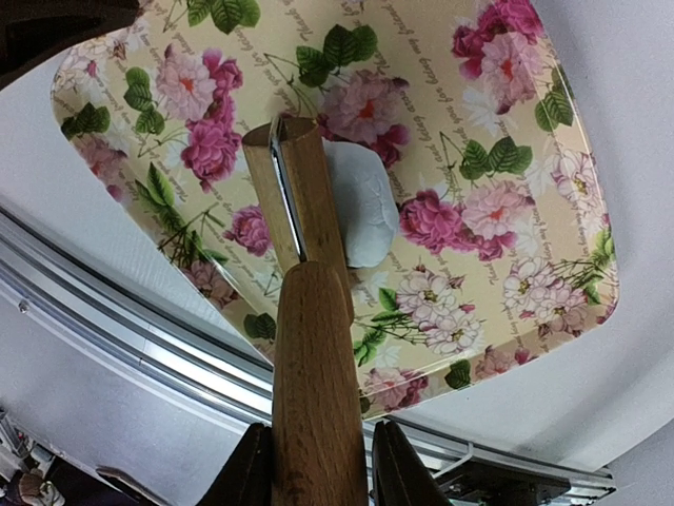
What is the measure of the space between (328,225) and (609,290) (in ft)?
0.58

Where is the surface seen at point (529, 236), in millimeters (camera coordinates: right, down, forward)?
(106, -9, 173)

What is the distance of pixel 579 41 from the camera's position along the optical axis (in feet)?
0.39

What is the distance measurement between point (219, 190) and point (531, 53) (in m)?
0.16

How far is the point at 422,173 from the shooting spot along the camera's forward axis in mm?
161

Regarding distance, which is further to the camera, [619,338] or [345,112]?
[619,338]

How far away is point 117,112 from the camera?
157 millimetres

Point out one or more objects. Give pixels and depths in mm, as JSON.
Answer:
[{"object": "wooden roller", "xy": [298, 185], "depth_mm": 129}, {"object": "floral tray", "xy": [516, 137], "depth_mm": 147}]

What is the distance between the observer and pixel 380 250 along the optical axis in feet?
0.53

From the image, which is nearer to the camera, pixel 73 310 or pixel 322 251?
pixel 322 251

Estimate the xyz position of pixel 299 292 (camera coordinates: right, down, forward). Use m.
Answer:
(-0.010, 0.013, 0.121)

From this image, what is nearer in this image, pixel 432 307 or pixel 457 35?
pixel 457 35

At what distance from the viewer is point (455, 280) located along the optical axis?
0.630ft

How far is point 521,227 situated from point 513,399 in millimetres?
160

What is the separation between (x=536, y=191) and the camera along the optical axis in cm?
15.9

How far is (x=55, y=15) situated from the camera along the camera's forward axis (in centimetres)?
9.0

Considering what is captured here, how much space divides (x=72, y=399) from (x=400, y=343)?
1.205ft

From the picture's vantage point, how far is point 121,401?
29.3cm
